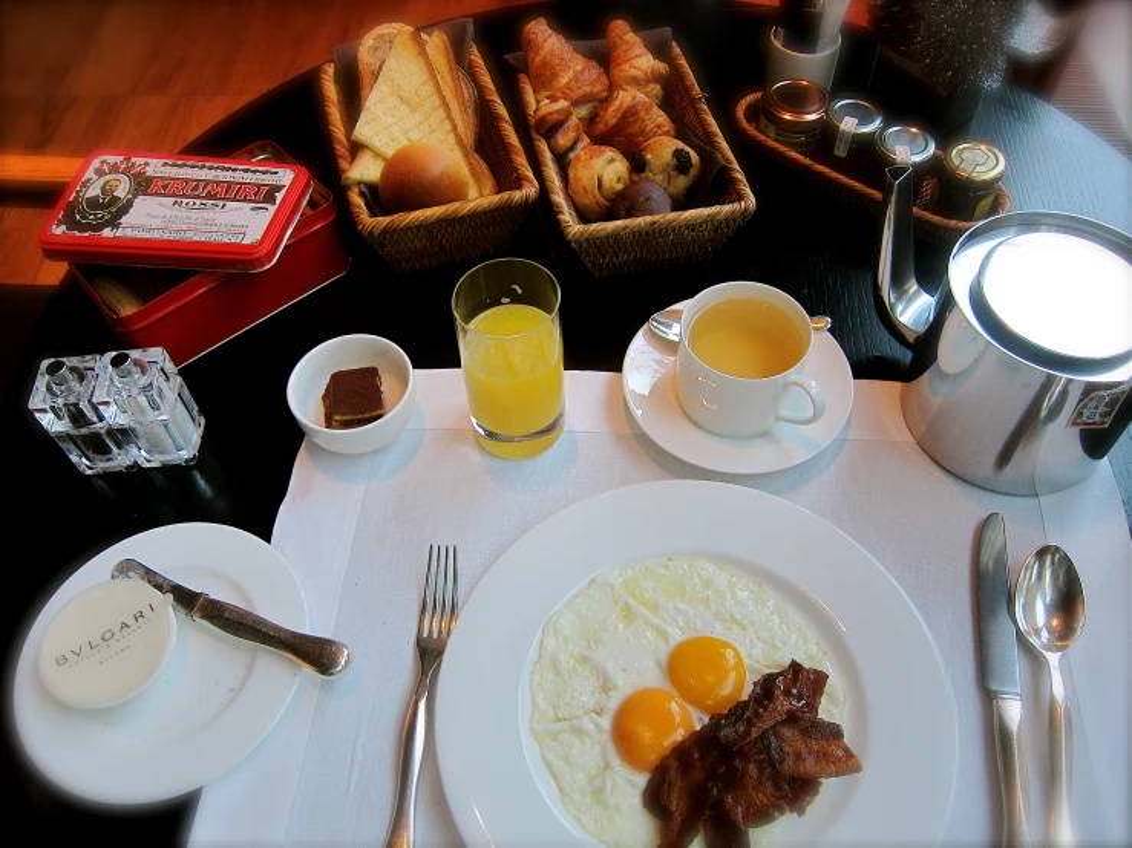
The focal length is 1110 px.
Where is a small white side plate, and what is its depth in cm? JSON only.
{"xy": [184, 692], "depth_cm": 60.7}
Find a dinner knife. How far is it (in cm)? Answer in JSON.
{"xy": [1001, 672], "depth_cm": 61.0}
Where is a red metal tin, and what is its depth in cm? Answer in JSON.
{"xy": [218, 293], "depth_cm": 75.8}
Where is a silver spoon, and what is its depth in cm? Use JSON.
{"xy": [1051, 637], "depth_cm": 62.1}
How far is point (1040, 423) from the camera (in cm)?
63.7
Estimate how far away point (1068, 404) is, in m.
0.619
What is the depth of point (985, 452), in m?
0.672
